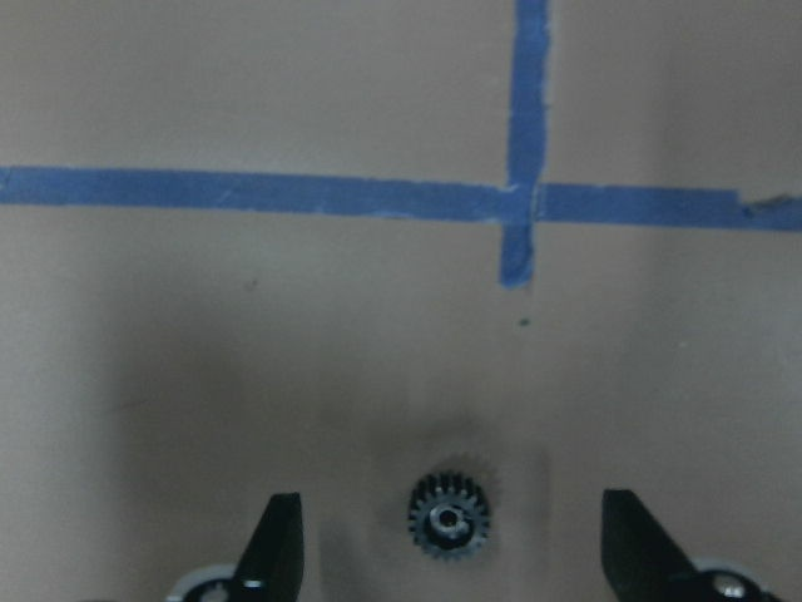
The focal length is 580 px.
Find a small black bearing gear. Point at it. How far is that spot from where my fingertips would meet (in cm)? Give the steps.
Where the fingertips would meet: at (449, 511), depth: about 16.0 cm
Small black bearing gear: at (449, 511), depth: about 15.9 cm
Forward = object depth - fingertip depth = 15.9 - 16.0 = -0.1 cm
Right of the fingertips: about 0.0 cm
Down from the fingertips: about -0.1 cm
Straight-line distance = sqrt(forward^2 + right^2 + down^2) = sqrt((-0.1)^2 + 0.0^2 + (-0.1)^2) = 0.1 cm
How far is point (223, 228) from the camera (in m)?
0.15
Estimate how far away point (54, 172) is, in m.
0.15
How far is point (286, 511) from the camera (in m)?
0.14
